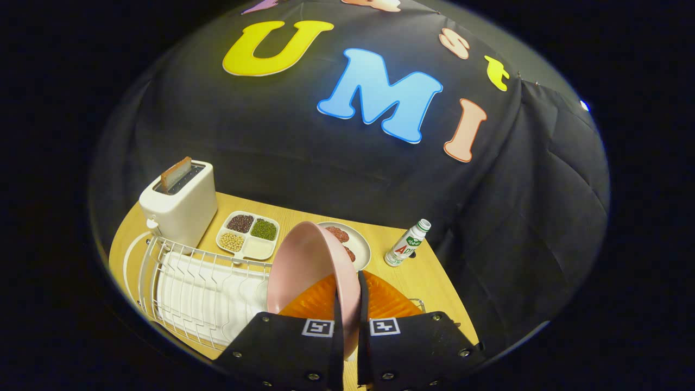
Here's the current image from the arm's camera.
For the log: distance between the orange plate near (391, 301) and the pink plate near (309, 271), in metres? Around 0.151 metres
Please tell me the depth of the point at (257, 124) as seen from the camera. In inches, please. Around 16.3 inches
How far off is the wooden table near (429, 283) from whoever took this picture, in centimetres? Around 49.9 centimetres
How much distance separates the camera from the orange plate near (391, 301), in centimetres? Around 8.8 centimetres
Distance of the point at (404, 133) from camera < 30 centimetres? No
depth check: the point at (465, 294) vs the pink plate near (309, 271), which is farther The point at (465, 294)
